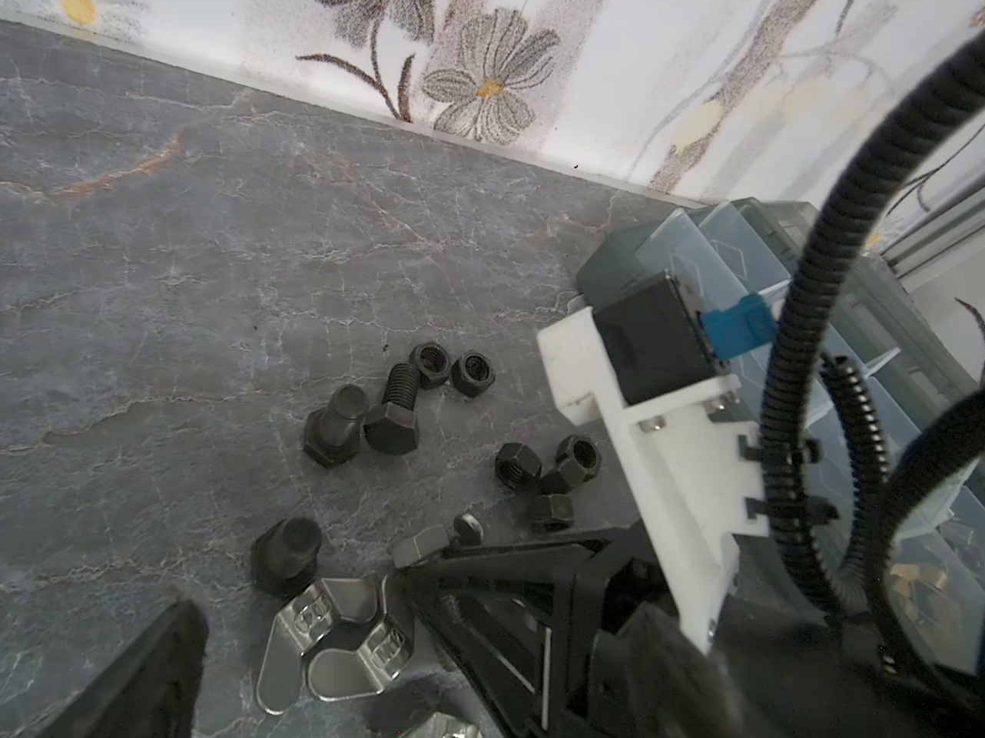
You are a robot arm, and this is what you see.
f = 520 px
> The gripper needs to line up with the black bolt at column 392, row 427; what side-to-side move does that take?
Left: 0.009 m.
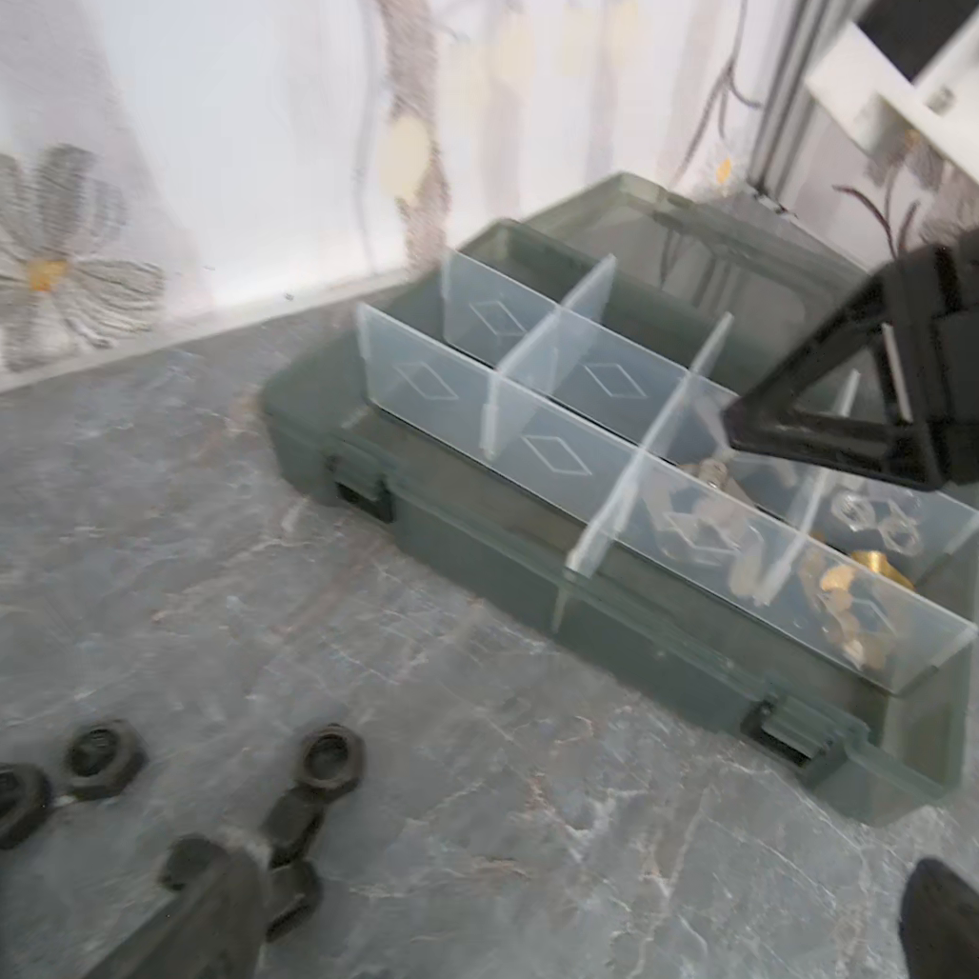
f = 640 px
> The gripper needs to line up with the black hex nut at column 6, row 801; what side-to-side move does that take?
Left: 0.176 m.
